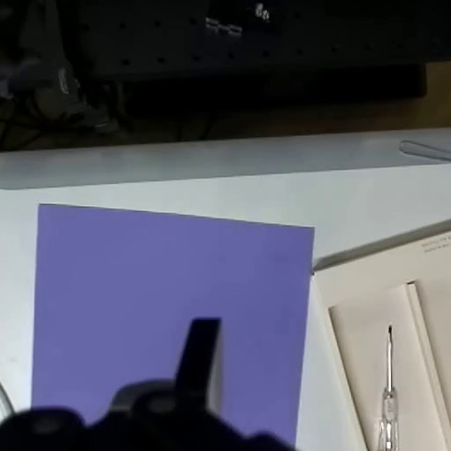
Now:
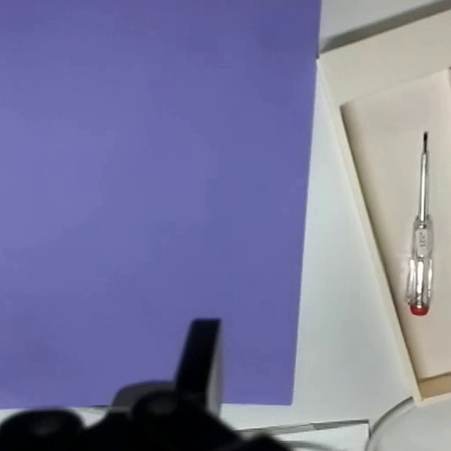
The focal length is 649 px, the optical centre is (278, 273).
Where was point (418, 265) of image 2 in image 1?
[387, 426]
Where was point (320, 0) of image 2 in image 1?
[313, 233]
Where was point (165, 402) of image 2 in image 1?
on the gripper
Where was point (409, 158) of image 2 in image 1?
[379, 346]
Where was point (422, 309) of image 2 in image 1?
out of view
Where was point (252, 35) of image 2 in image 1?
[264, 256]
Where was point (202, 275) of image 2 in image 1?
hidden
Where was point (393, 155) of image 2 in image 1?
[366, 342]
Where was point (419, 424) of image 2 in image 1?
out of view
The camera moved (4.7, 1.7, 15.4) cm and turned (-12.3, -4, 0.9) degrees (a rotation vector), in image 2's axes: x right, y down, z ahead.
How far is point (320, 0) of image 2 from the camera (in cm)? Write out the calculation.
Match in image 1: (313, 233)
Lens distortion: small
Corrected for the turn = (313, 233) rotated by (12.3, 4, -0.9) degrees = (359, 87)
Disparity in y = 87 - 0 = 87 px
Pixels from centre = 87 - 273 = -186 px
Depth = (focal length × move down - pixels from centre × move ahead) / disparity = (649 × 1.7 - (-186) × 15.4) / 87 = (1103.3 - (-2864.4)) / 87 = 3967.7 / 87 = 45.6 cm
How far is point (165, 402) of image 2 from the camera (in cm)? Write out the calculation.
Match in image 1: it moves with the camera, so can't triangulate
Depth by eye ≈ 11.5 cm
